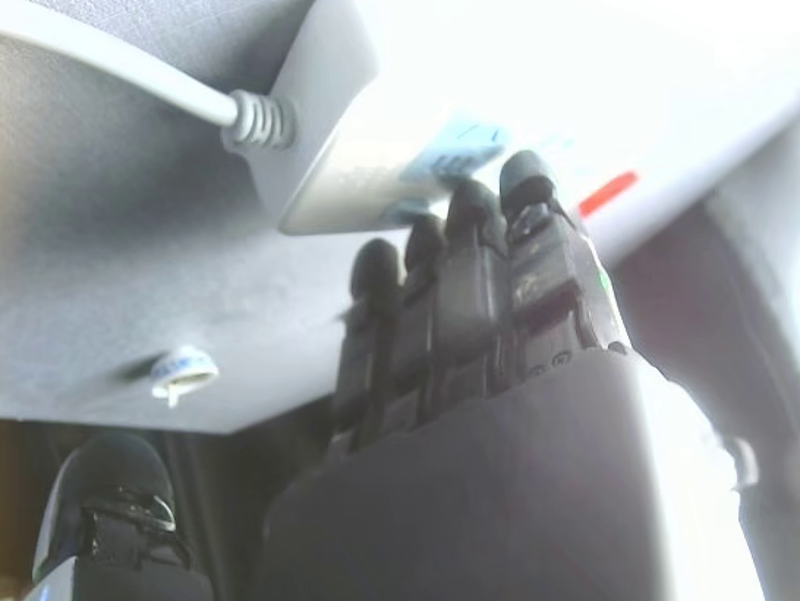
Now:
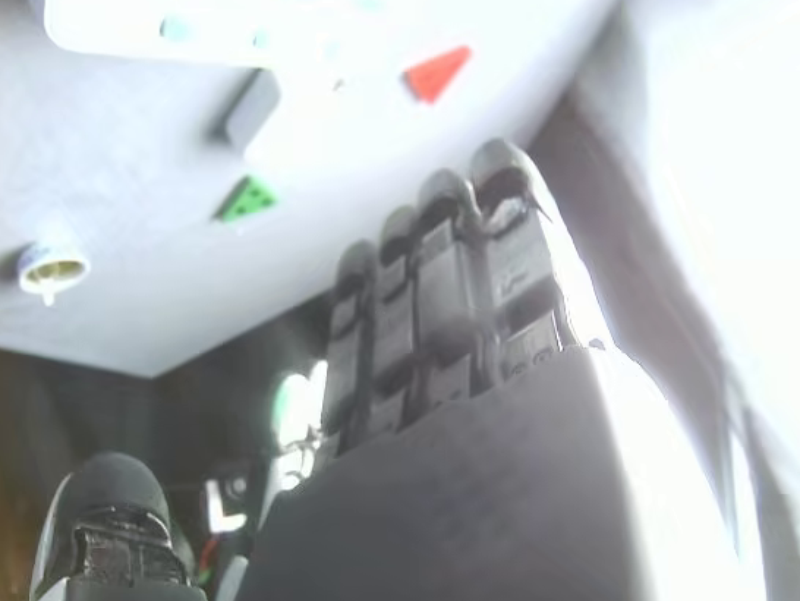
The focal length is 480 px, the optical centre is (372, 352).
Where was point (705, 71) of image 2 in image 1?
out of view
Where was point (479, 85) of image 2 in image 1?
[628, 199]
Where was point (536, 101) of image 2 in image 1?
[672, 206]
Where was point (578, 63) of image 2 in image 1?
[725, 173]
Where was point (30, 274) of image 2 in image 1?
[164, 384]
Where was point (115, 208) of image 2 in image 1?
[253, 321]
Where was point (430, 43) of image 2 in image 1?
[600, 172]
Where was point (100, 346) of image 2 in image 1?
[194, 416]
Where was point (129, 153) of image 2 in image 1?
[285, 280]
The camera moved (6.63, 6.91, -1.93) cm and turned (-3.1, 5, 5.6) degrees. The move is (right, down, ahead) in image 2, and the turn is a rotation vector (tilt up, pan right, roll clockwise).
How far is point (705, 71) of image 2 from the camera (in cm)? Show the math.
Same point in image 1: out of view, so can't triangulate
Estimated depth ≈ 41.3 cm
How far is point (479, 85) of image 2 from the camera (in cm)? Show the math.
Same point in image 1: (628, 199)
Lens distortion: small
With the camera's turn undone = (628, 199) rotated by (3.1, -5, -5.6) degrees = (564, 155)
Shift in x = 564 - 479 = 85 px
Pixels from centre = 564 - 372 = 192 px
Depth = (focal length × move right - pixels from centre × move ahead) / shift = (480 × 6.63 - 192 × (-1.93)) / 85 = (3182.4 - (-370.56)) / 85 = 3552.96 / 85 = 41.8 cm
